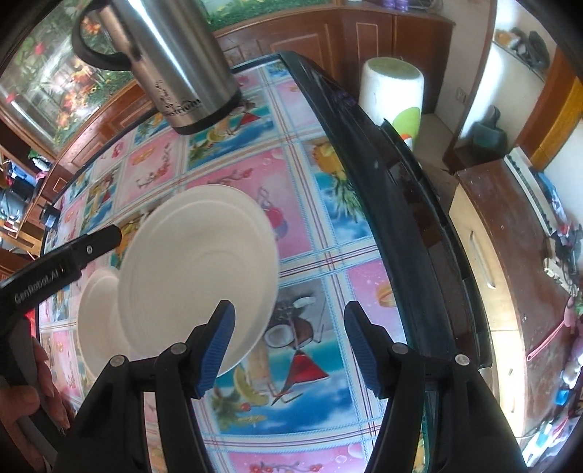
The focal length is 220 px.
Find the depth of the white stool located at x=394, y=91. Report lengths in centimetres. Around 64.5 cm.
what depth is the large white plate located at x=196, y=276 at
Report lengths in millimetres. 199 mm.
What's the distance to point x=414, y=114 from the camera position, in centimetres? That's 73.9 cm.
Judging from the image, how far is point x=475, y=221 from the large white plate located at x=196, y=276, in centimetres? It comes to 80.7 cm.
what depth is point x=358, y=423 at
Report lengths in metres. The camera is 0.129 m from point x=358, y=423.
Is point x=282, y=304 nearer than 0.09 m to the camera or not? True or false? false
